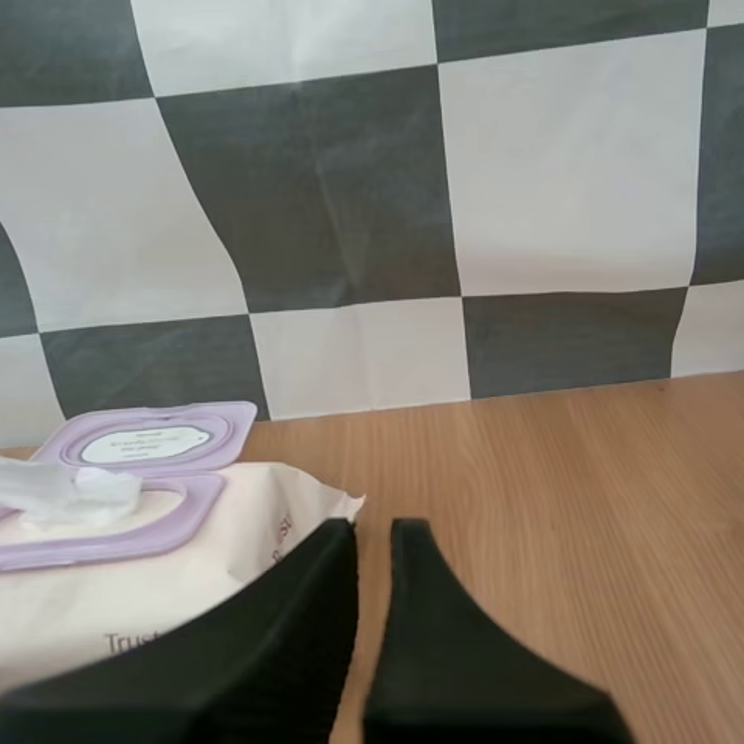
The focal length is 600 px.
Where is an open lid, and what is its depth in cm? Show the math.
Position in the image: (144, 442)
Edge pixels: (40, 448), (247, 435)
Apparent span = √((247 − 40)² + (448 − 435)²) = 207 px
Real span ≈ 10.6 cm
Depth = focal length × real span / apparent span = 600 × 10.6 / 207 = 30.7 cm
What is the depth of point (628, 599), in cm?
27.9
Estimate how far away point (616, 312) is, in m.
0.43
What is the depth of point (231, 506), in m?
0.25
